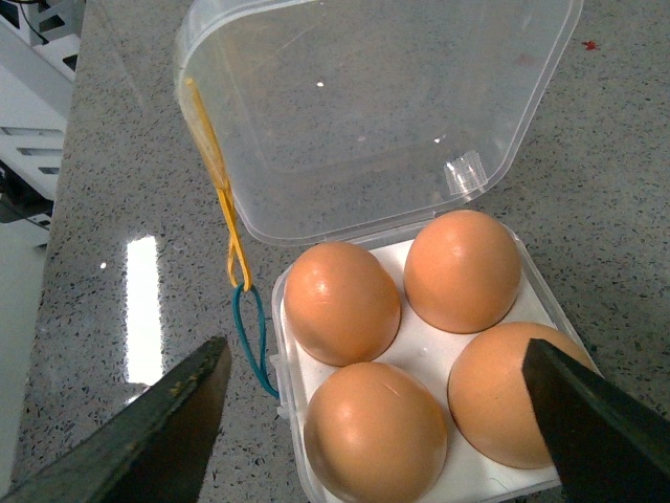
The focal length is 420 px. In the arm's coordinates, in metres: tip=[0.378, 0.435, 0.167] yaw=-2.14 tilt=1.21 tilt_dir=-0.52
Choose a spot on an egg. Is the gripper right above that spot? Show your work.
Egg: at (375, 429)
Spot straight below the gripper: (372, 389)
Gap right in the picture ≈ 0.000 m
Gap up in the picture ≈ -0.012 m
Picture right, in the arm's axes = (cos(yaw), sin(yaw)) = (cos(-2.14), sin(-2.14)) = (-0.539, -0.842)
Picture up, in the arm's axes = (-sin(yaw), cos(yaw)) = (0.842, -0.539)
Move = gap right × picture right + gap up × picture up = 0.000 × (-0.539, -0.842) + (-0.012) × (0.842, -0.539) = (-0.010, 0.006) m
Goal = tip + move = (0.378, 0.435) + (-0.010, 0.006) = (0.368, 0.441) m
Distance to move = √((-0.010)² + 0.006²) = 0.012 m
Lined up (within 0.02 m)? 0.012 < 0.02, so yes
